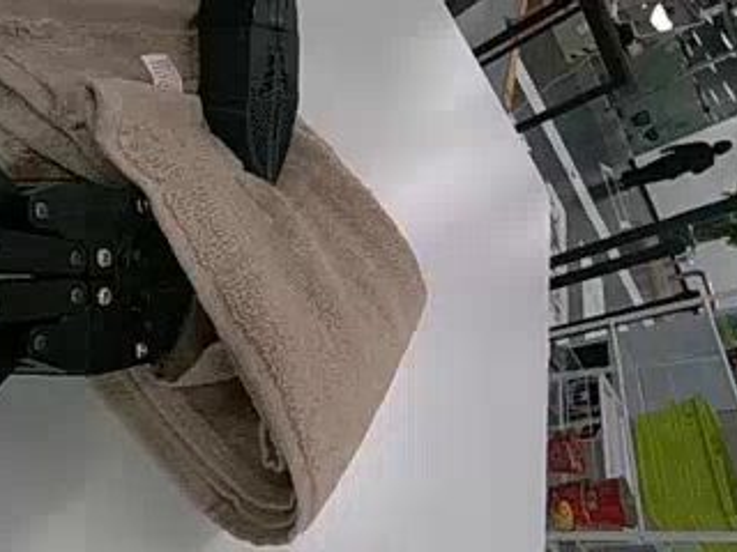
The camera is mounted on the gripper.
### Pixel (26, 440) is how far from the camera? In millimeters, please. Roughly is fine. Don't use digits.
One hundred fifty-two millimetres.

### From the camera's point of view, is pixel (358, 477) or pixel (399, 387) farther away?
Pixel (399, 387).

### Judging by depth only, is pixel (470, 454) nearer to the viewer than pixel (662, 527)?
Yes.

### Find the depth of pixel (606, 408). In millimeters, please. Roughly is fine. Don't use digits.
One thousand eight hundred eighty-five millimetres.

### What's the range from the camera to pixel (63, 424)? In millimeters, please. Roughly is fine. Don't use digits.
One hundred sixty-two millimetres.

